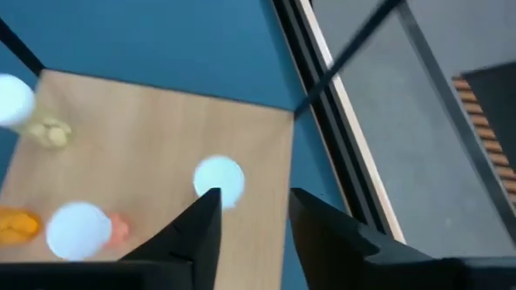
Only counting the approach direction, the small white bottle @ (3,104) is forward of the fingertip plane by 4.5 cm.
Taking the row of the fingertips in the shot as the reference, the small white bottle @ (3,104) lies above it.
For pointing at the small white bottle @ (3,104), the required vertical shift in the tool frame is up.
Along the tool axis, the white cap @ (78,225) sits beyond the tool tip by 1.6 cm.
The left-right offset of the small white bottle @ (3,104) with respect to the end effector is 12.7 cm to the left.
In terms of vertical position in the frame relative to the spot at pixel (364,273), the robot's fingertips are further up.
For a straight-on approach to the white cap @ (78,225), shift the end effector 8.4 cm to the left and 2.1 cm down.
